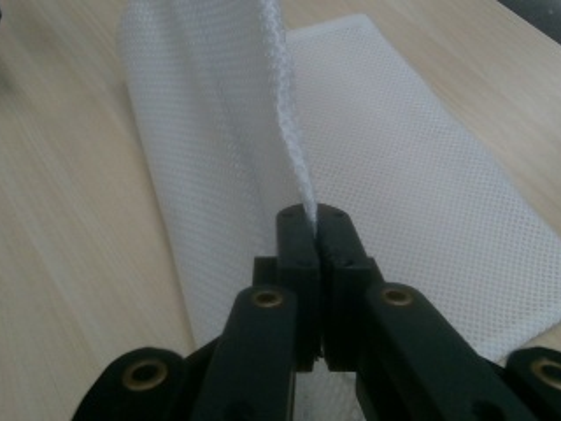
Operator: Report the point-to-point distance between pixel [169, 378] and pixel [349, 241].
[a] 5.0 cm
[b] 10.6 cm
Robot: [a]
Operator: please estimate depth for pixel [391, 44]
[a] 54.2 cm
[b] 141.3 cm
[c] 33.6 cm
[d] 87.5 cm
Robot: [c]
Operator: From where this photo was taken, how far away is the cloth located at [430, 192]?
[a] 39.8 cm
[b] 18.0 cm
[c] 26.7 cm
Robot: [c]
